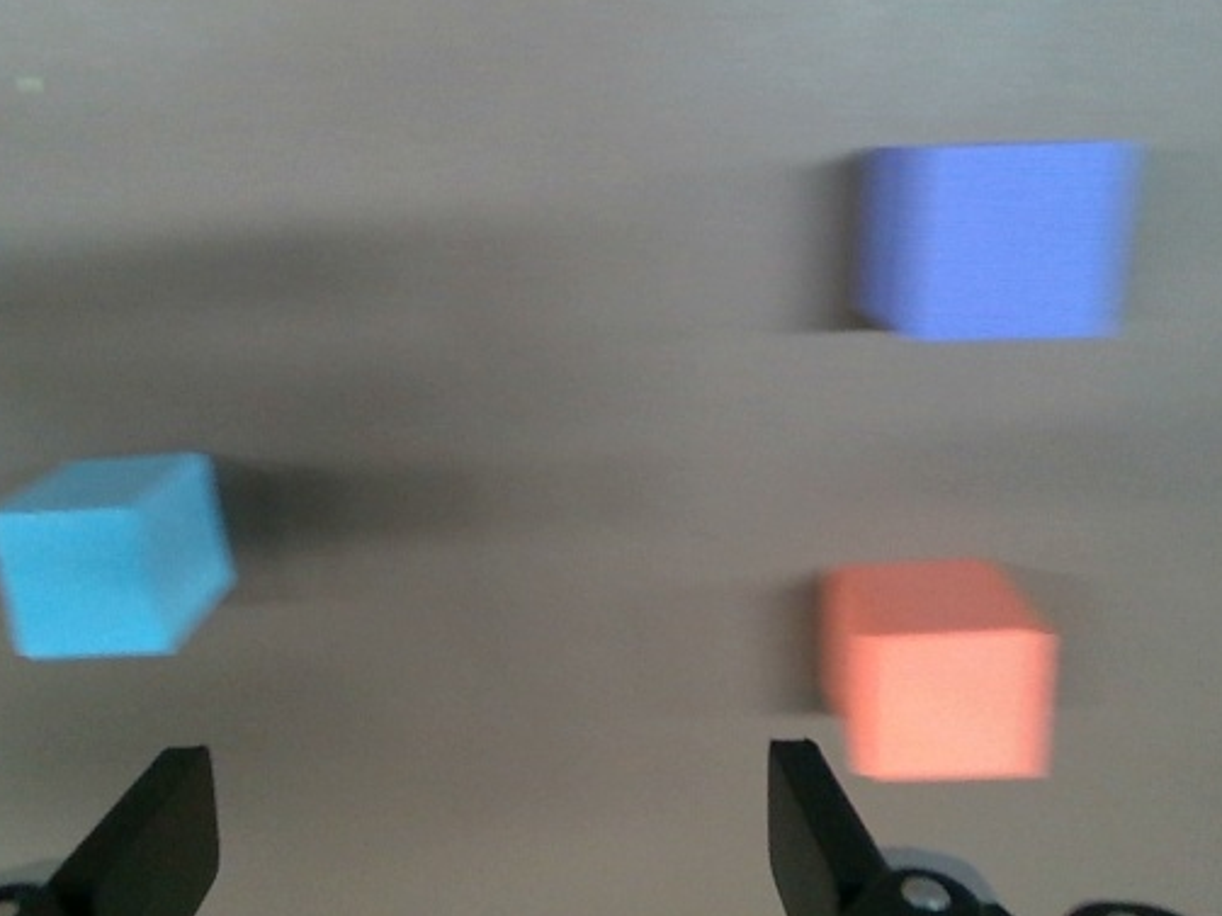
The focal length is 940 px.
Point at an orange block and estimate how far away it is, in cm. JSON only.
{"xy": [934, 652], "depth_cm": 32.9}
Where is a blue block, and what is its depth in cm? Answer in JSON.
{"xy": [108, 550], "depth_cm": 33.5}
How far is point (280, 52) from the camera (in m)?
0.340
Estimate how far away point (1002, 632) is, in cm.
32.8
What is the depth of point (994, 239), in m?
0.283
